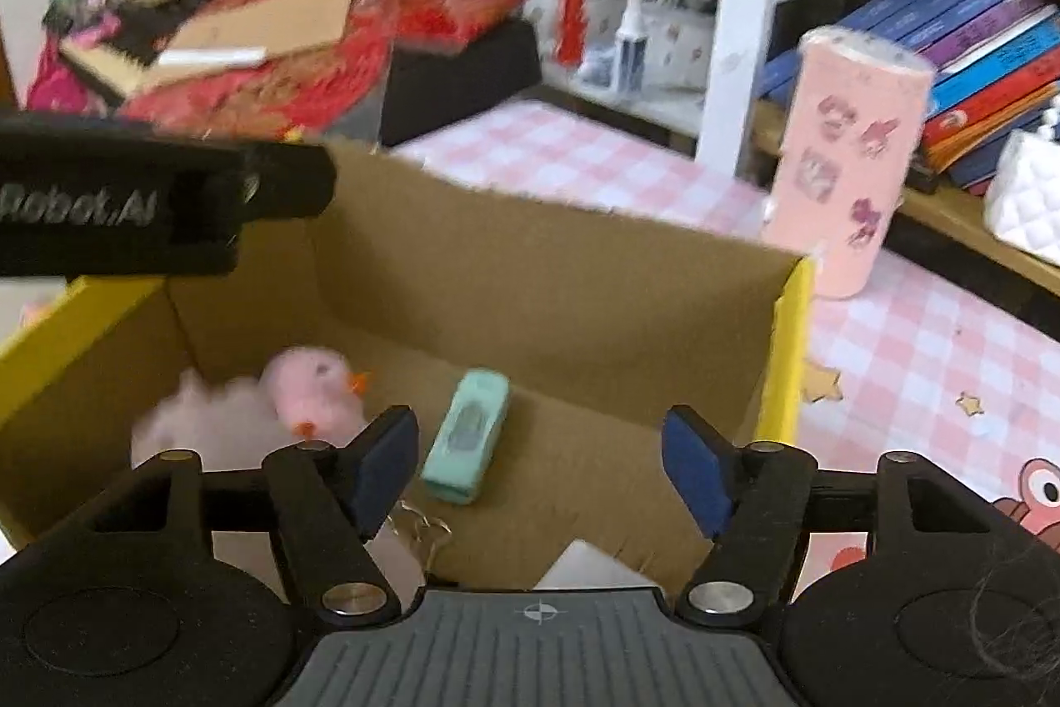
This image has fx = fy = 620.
> Which way, left or right, should the view swing so the shot moves off the pink plush duck and onto the white quilted purse?
A: right
B: left
A
> Rotate this picture by 180°. Which side is the pink plush duck on relative to the mint-green toy car, right or left?
A: right
B: left
A
> If the picture were gradually cropped from its right side, which of the mint-green toy car or the white quilted purse would survive longer?
A: the mint-green toy car
B: the white quilted purse
A
> Suppose another picture is butted against this photo's right edge. Is the pink cylindrical container seen at column 851, row 166 nearer that shared border than the opposite edge?
A: yes
B: no
A
